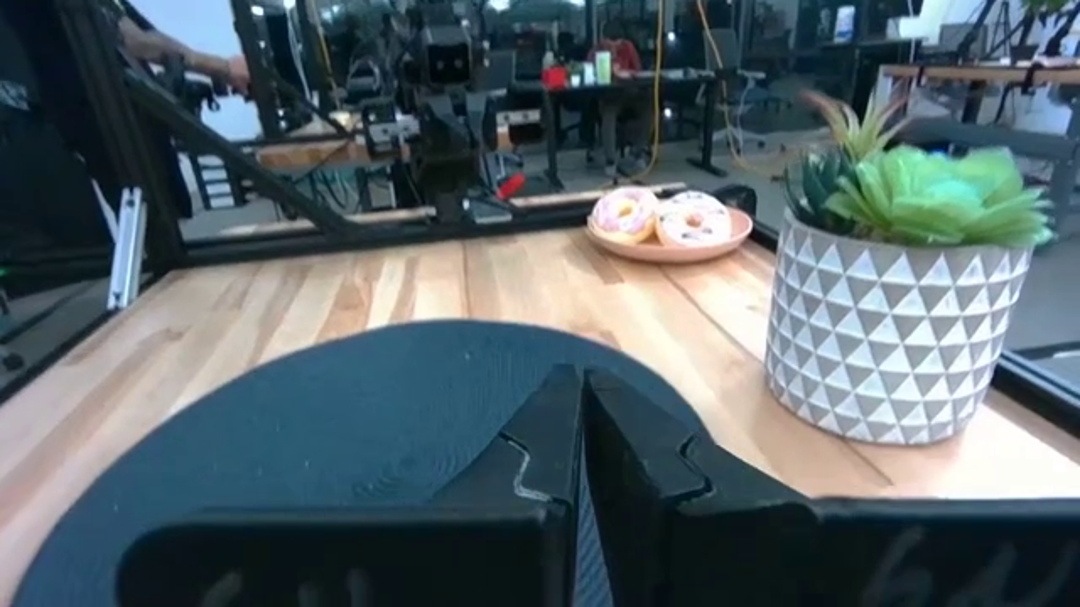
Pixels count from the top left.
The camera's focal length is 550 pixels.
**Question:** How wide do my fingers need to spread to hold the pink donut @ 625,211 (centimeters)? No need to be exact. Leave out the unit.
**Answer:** 8

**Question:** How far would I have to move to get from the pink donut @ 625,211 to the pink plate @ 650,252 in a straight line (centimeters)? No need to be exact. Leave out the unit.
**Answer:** 8

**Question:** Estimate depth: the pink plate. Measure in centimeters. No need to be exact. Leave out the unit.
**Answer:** 61

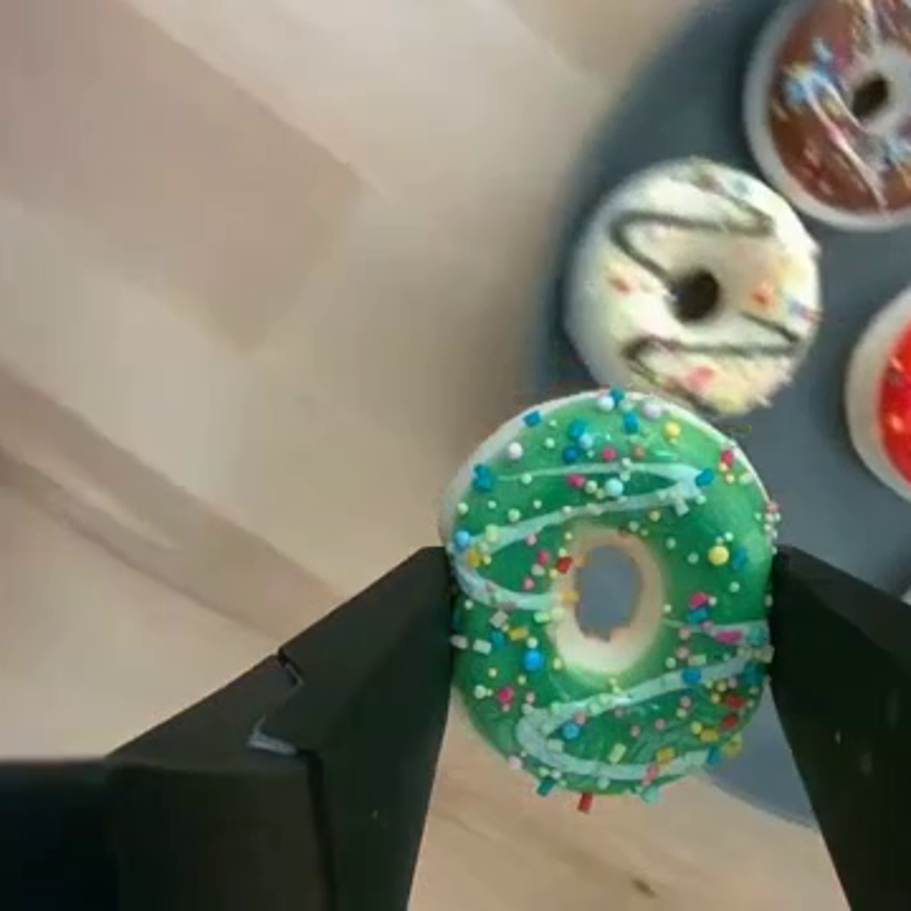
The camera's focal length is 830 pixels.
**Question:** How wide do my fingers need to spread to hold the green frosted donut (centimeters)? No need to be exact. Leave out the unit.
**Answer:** 4

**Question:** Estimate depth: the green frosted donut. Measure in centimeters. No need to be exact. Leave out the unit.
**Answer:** 10

